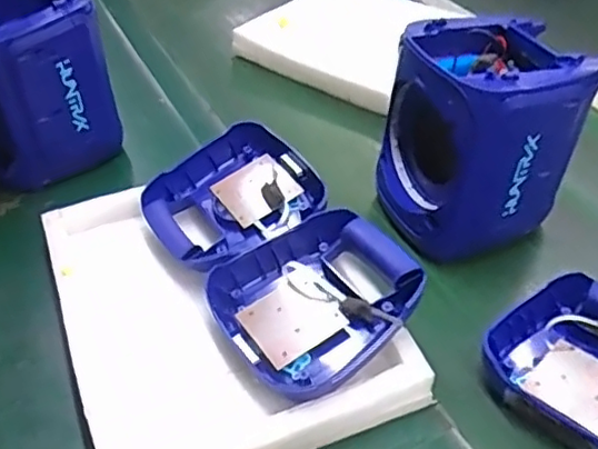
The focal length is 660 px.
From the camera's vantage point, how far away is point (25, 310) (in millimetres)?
666

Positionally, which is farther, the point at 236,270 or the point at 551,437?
the point at 236,270

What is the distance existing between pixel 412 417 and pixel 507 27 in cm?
42.4

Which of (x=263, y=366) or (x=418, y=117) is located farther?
(x=418, y=117)

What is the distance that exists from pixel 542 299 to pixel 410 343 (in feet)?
0.57

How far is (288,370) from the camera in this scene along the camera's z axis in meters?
0.59

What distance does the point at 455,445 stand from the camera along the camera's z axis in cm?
58.5

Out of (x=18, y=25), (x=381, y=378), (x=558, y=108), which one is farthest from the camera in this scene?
(x=18, y=25)

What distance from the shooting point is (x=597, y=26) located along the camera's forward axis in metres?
1.46

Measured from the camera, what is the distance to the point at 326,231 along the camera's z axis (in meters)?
0.67

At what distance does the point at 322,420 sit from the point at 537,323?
0.844 ft

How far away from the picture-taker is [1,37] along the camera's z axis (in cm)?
69.9

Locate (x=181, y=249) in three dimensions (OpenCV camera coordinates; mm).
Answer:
(-122, 26, 678)

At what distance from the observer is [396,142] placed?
31.66 inches

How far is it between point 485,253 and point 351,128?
359 millimetres

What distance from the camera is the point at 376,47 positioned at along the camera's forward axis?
1290mm

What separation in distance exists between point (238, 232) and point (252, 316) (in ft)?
0.38

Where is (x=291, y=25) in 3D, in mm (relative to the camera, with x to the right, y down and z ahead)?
(-14, -365, 1202)

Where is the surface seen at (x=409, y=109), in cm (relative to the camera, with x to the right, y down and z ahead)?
(12.4, -13.1, 76.6)

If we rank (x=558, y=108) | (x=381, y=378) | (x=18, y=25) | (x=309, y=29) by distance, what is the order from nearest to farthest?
(x=381, y=378)
(x=558, y=108)
(x=18, y=25)
(x=309, y=29)

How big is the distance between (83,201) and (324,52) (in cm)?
66.4

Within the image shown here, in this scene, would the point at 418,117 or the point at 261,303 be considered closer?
the point at 261,303

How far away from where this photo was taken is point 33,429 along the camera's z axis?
0.59m
